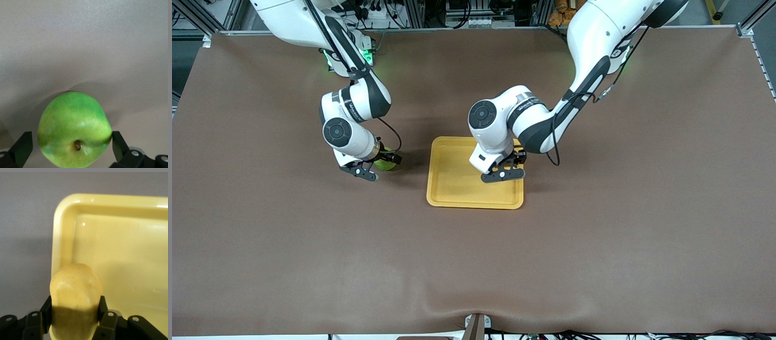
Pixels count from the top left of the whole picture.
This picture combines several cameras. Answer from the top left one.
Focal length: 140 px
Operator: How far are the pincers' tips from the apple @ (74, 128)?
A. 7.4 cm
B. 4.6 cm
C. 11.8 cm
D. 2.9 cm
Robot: B.
